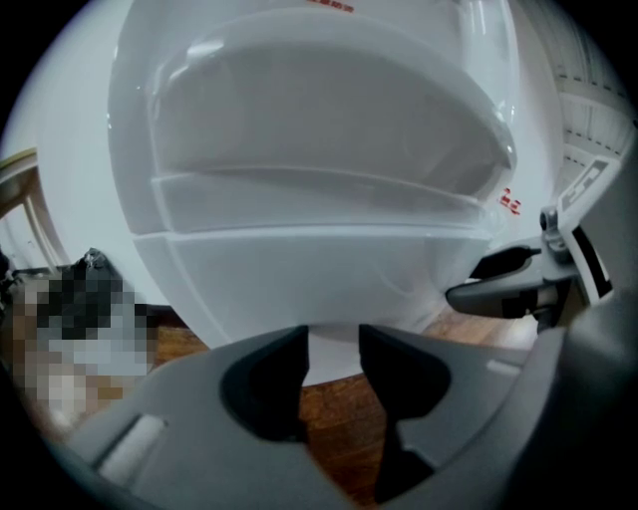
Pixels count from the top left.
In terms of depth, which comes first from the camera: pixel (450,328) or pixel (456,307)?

Pixel (456,307)

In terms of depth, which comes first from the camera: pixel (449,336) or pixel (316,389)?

Pixel (316,389)

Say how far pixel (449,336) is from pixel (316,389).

About 44.5 centimetres

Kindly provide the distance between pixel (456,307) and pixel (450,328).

About 46.2 centimetres

